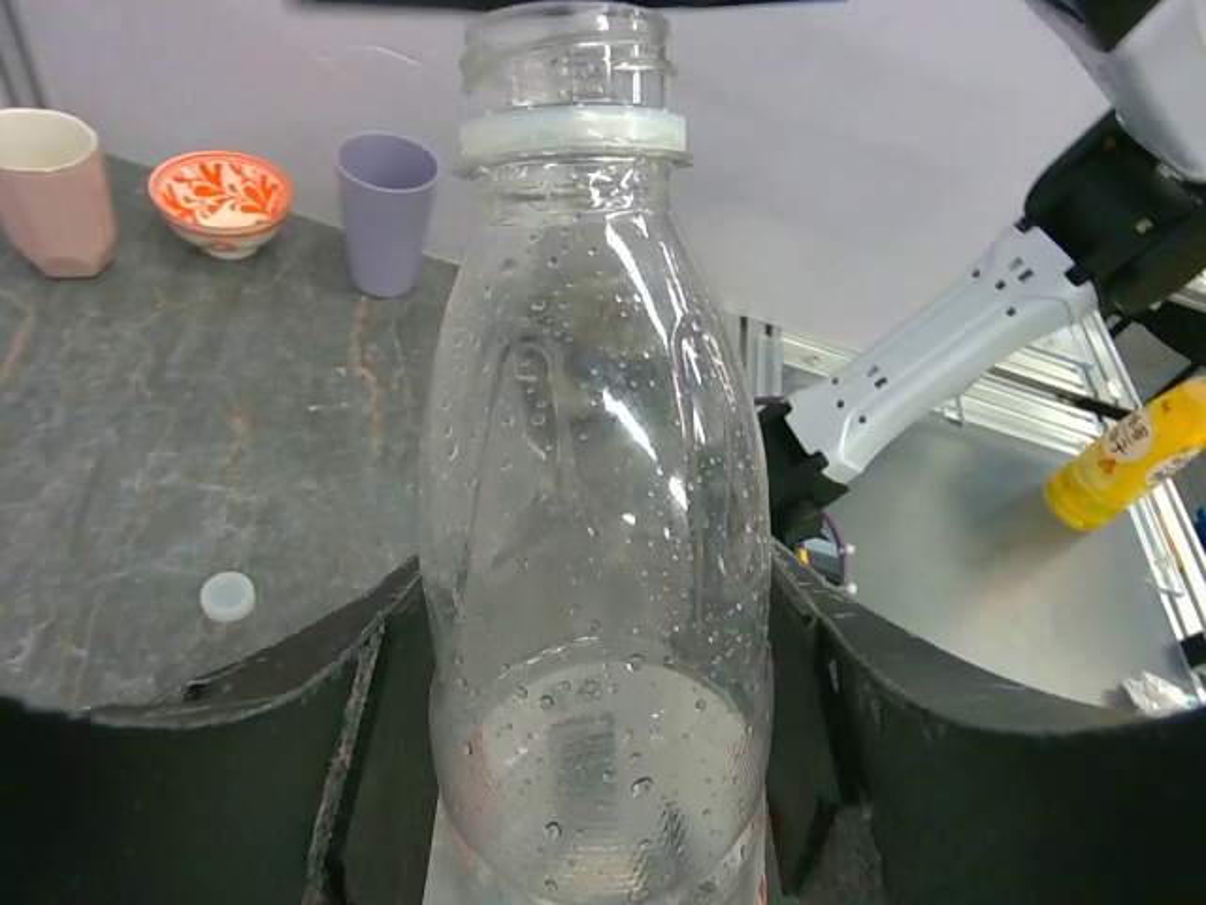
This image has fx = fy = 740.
<question>Does the patterned bowl fit in 20 centimetres of space side to side? Reply YES or NO.</question>
<answer>YES</answer>
<question>Who is nearer to the camera, the patterned bowl or the white cap near (x=228, y=594)?</question>
<answer>the white cap</answer>
